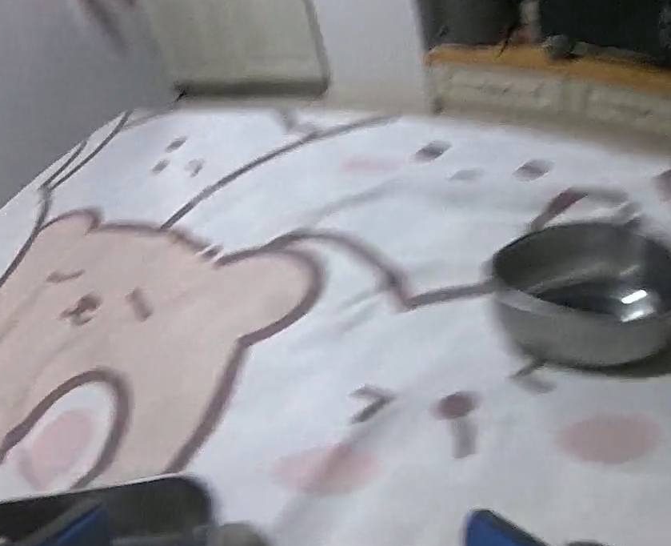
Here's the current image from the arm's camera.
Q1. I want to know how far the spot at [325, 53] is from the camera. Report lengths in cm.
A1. Its depth is about 228.1 centimetres.

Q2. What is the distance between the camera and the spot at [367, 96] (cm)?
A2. Somewhere near 232.8 centimetres.

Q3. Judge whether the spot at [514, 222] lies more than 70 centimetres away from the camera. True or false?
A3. False

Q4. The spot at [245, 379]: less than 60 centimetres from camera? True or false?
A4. True

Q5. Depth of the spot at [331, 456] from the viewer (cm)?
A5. 29.1 centimetres or so.

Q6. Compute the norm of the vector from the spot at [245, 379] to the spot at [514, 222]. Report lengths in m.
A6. Around 0.213 metres, point to point.

